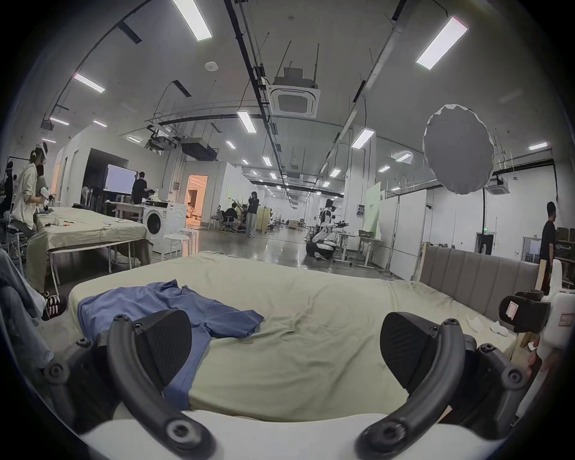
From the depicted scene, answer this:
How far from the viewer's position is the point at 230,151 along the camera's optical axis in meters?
8.274

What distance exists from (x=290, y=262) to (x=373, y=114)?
6066 millimetres

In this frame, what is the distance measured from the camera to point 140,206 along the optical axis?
2.195m

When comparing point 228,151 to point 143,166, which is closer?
point 143,166

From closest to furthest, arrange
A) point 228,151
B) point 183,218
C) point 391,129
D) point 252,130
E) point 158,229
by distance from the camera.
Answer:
point 158,229 < point 183,218 < point 252,130 < point 391,129 < point 228,151

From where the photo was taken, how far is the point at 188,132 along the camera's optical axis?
20.428ft

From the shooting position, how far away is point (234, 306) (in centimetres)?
57.9

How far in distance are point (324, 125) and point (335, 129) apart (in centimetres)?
55.8

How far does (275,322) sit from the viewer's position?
525 mm

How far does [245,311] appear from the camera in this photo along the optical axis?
0.530 metres

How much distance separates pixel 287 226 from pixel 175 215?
5966mm

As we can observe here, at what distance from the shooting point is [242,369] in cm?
29.4

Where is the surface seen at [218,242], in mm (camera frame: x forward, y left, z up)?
(4549, 1941, -329)

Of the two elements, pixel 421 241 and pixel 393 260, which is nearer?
pixel 421 241

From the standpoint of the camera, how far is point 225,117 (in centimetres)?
422.6

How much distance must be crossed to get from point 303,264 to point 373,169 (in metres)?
5.186

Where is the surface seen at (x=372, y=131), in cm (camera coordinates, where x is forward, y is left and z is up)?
(353.4, -217.3, 256.0)

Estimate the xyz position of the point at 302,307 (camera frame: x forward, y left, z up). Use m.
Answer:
(0.669, -0.063, -0.321)

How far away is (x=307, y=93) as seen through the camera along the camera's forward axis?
254.8 cm

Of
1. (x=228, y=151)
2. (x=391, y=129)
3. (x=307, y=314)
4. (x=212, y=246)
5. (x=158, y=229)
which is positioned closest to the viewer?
(x=307, y=314)

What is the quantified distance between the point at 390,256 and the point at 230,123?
8295mm

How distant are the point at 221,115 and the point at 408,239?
5928mm
